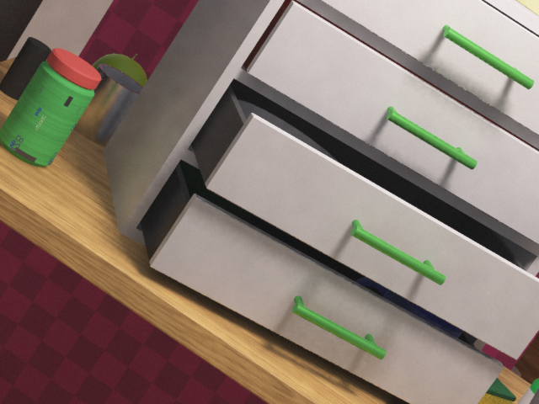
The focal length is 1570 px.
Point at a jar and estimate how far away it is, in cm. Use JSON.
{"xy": [49, 108], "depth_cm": 162.9}
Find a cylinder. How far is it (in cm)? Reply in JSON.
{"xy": [24, 67], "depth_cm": 181.9}
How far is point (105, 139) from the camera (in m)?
1.87
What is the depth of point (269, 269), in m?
1.57
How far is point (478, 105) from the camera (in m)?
1.65
